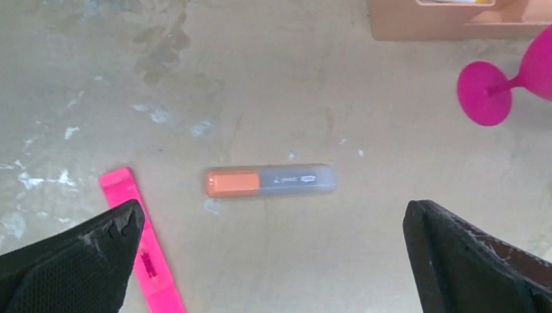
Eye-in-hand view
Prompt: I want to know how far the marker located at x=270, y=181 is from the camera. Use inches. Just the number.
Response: 15.4

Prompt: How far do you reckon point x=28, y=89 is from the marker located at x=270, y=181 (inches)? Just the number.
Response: 8.5

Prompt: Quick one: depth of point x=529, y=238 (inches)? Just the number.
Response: 18.2

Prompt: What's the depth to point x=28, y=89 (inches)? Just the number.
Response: 14.5

